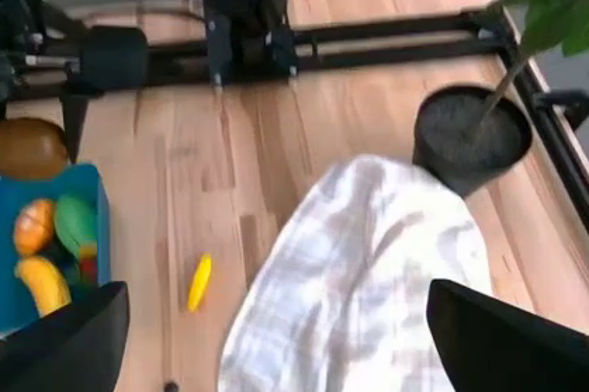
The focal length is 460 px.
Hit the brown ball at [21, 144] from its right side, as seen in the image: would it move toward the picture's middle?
no
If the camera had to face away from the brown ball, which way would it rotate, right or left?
right
